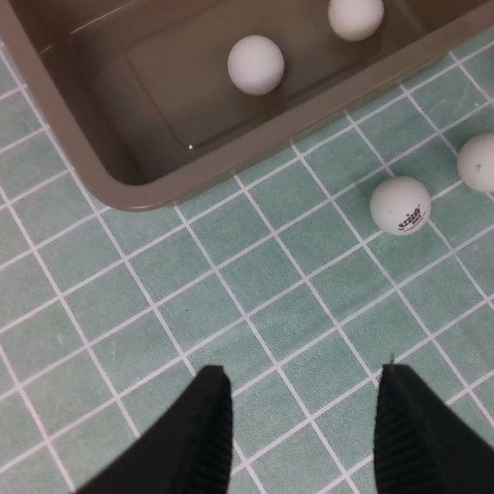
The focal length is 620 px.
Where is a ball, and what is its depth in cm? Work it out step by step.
Pixel: (401, 196)
Edge pixels: (370, 206), (430, 206)
Apparent size = 430 - 370 = 60 px
Actual size ≈ 3.8 cm
Depth = focal length * actual size / apparent size = 620 * 3.8 / 60 = 39.3 cm
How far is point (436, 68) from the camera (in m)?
0.47
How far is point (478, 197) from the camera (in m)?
0.44
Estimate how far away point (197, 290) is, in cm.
41.8
